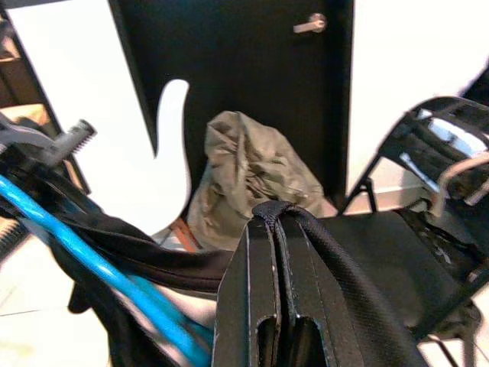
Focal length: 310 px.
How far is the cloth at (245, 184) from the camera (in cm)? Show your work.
Real size: about 44.5 cm
Edges: (203, 175), (321, 201)
Size in pixels = sqrt((321 - 203)^2 + (201 - 175)^2) = 121 px
Distance = focal length * real size / size in pixels = 310 * 44.5 / 121 = 114.0 cm
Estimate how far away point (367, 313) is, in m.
0.09
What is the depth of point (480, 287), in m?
0.47
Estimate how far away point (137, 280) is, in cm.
13.4
